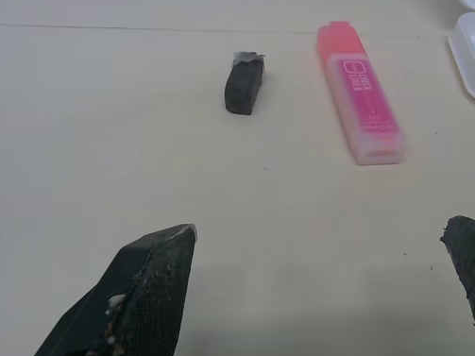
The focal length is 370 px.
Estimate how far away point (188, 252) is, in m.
0.10
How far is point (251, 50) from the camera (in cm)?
23.6
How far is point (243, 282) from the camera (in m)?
0.13
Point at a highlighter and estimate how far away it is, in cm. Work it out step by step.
Position in the image: (362, 93)
Endpoints: (334, 103), (381, 86)
Apparent size = sqrt((381 - 334)**2 + (103 - 86)**2) = 50 px
Real size ~ 2.6 cm
Distance from the camera = focal length * real size / apparent size = 370 * 2.6 / 50 = 19.2 cm
